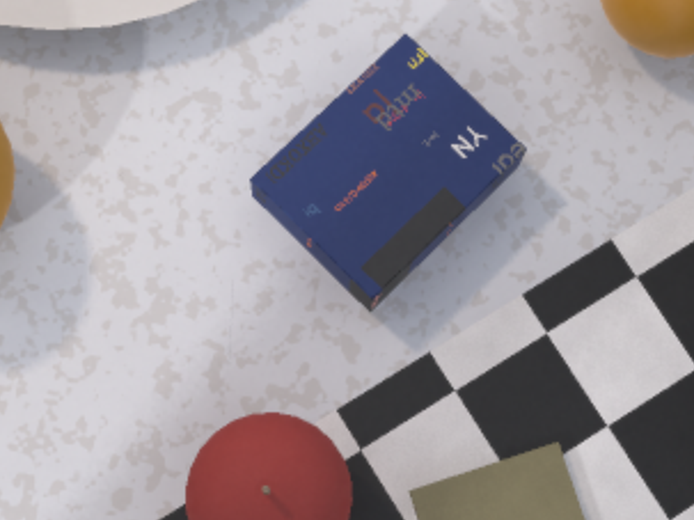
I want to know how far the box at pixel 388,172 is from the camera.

57 cm

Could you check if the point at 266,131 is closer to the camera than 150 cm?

yes

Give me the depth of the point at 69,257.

59 cm

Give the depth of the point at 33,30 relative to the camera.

61 cm

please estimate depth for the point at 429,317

58 cm

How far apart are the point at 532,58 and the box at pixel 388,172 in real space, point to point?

9 cm

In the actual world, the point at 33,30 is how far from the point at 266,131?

10 cm

